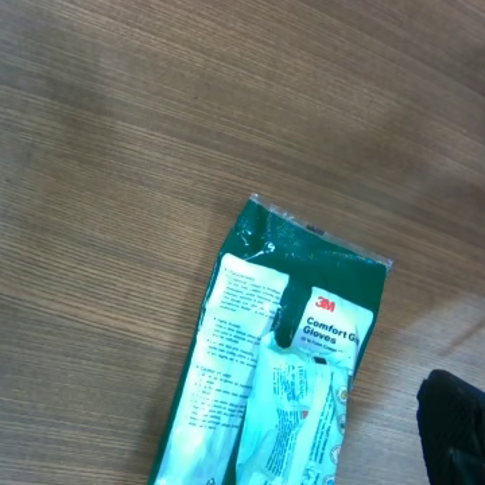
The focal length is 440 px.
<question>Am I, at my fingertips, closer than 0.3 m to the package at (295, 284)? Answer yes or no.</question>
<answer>yes</answer>
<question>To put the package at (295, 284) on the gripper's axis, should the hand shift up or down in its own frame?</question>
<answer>down</answer>
